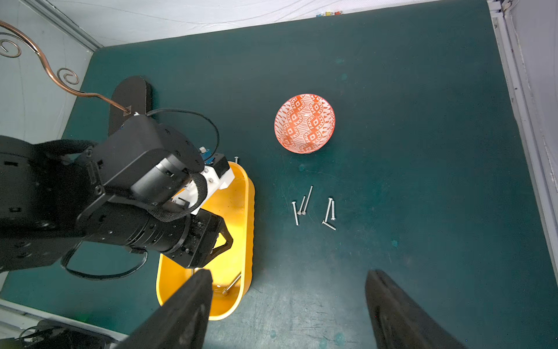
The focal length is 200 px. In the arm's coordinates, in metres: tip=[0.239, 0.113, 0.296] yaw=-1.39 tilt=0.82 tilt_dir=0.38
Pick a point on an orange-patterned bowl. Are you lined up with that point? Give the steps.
Orange-patterned bowl: pixel (305, 119)
Where the gripper would land if it went straight down: (316, 254)
Offset right in the picture ≈ -0.012 m
Offset up in the picture ≈ 0.253 m
Picture right, in the arm's axes = (cos(yaw), sin(yaw)) = (cos(-1.39), sin(-1.39)) = (0.180, -0.984)
Picture up, in the arm's axes = (-sin(yaw), cos(yaw)) = (0.984, 0.180)
Move = offset right × picture right + offset up × picture up = -0.012 × (0.180, -0.984) + 0.253 × (0.984, 0.180) = (0.247, 0.057) m
New position = tip + move = (0.239, 0.113) + (0.247, 0.057) = (0.486, 0.170) m
Length of the move = √(0.247² + 0.057²) = 0.253 m
Lined up (within 0.02 m)? 0.253 ≥ 0.02, so no
